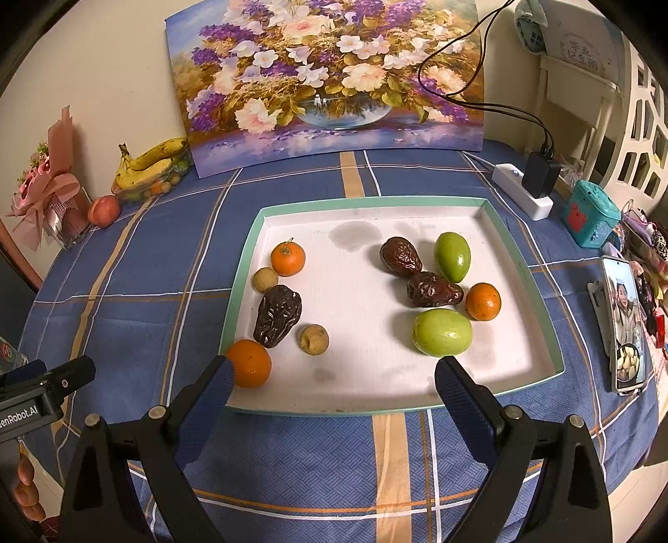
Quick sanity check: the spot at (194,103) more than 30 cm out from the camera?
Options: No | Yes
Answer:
Yes
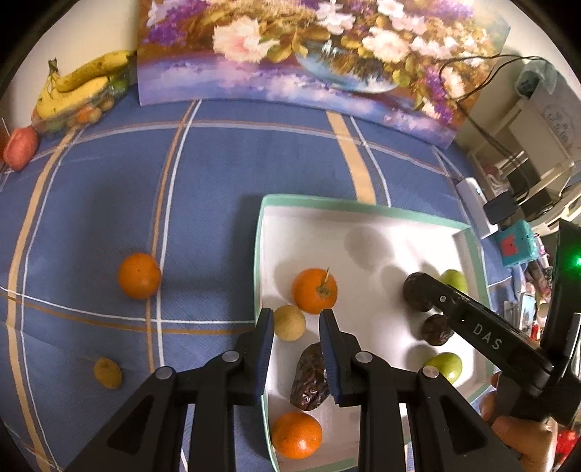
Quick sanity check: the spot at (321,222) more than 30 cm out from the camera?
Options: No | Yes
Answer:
No
